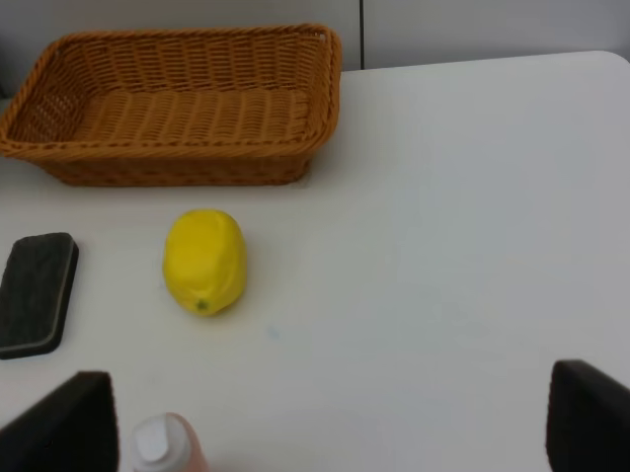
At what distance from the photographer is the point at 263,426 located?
392mm

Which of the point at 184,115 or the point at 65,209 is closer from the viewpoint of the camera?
the point at 65,209

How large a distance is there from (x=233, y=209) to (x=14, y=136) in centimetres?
19.7

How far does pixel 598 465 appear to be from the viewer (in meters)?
0.10

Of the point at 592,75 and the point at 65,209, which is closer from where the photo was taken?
the point at 65,209

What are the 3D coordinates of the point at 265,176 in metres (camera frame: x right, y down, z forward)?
(-0.042, -0.051, 0.524)

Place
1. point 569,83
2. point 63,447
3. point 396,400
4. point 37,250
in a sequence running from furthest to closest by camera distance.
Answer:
point 569,83, point 37,250, point 396,400, point 63,447

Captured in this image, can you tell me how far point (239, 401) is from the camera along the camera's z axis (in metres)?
0.40

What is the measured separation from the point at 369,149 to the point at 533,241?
168mm

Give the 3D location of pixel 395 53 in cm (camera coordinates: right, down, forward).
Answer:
(8.8, -20.0, 67.3)

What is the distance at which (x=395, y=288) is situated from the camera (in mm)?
456

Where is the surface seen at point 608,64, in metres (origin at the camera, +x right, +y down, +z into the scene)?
(0.293, -0.172, 0.621)

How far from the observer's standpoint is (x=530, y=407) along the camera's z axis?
389 mm

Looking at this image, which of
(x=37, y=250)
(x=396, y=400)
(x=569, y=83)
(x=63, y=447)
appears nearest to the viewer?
(x=63, y=447)

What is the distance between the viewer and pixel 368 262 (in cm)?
47.4

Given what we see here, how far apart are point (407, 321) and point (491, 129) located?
22.8cm

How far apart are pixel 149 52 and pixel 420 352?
40.8 cm

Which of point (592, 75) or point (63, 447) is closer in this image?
point (63, 447)

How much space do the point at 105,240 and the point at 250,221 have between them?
0.12 m

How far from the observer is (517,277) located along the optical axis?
17.96 inches

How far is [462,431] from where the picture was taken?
0.38m

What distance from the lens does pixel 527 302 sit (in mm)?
442

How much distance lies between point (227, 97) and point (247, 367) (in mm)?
318
